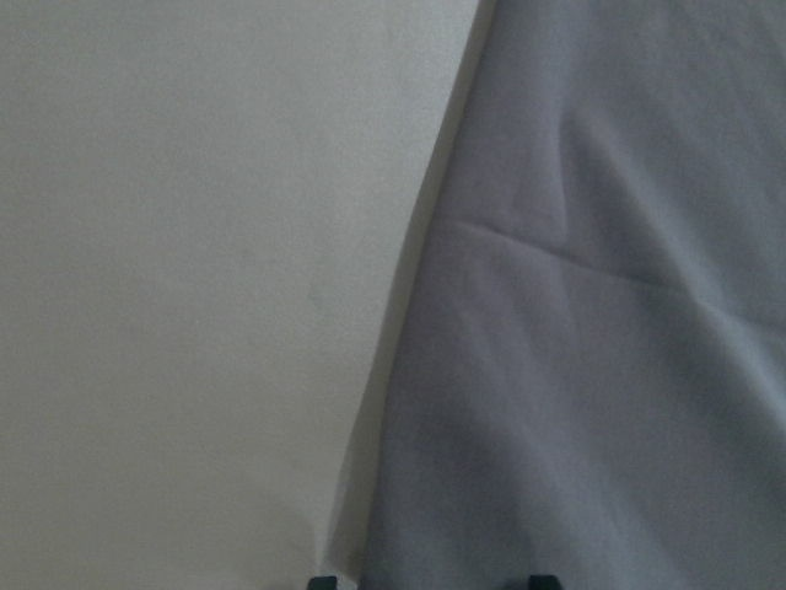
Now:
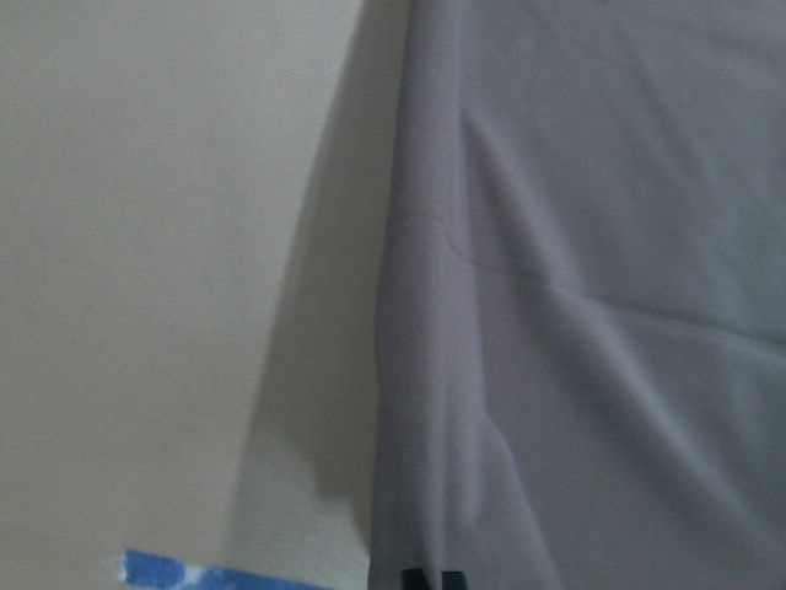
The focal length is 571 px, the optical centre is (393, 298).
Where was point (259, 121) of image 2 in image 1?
[373, 118]
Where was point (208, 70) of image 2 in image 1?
[319, 61]
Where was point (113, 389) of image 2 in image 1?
[210, 415]
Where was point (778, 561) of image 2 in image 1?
out of view
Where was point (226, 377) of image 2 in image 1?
[332, 405]
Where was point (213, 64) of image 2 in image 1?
[325, 54]
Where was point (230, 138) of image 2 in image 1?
[341, 136]
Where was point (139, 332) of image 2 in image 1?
[240, 352]
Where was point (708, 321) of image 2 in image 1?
out of view
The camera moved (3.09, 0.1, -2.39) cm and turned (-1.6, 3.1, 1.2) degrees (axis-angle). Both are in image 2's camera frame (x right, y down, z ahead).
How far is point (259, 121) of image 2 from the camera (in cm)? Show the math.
Same point in image 1: (373, 118)
Lens distortion: small
Without the rotation = (373, 118) rotated by (1.6, -3.1, -1.2) degrees = (338, 100)
Shift in x = 338 - 259 = 79 px
Pixels from centre = 338 - 393 = -55 px
Depth = (focal length * move right - pixels from centre * move ahead) / shift = (571 * 3.09 - (-55) * (-2.39)) / 79 = (1764.39 - 131.45) / 79 = 1632.94 / 79 = 20.7 cm
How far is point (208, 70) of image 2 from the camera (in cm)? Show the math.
Same point in image 1: (319, 61)
Lens distortion: small
Without the rotation = (319, 61) rotated by (1.6, -3.1, -1.2) degrees = (281, 42)
Shift in x = 281 - 208 = 73 px
Pixels from centre = 281 - 393 = -112 px
Depth = (focal length * move right - pixels from centre * move ahead) / shift = (571 * 3.09 - (-112) * (-2.39)) / 73 = (1764.39 - 267.68) / 73 = 1496.71 / 73 = 20.5 cm
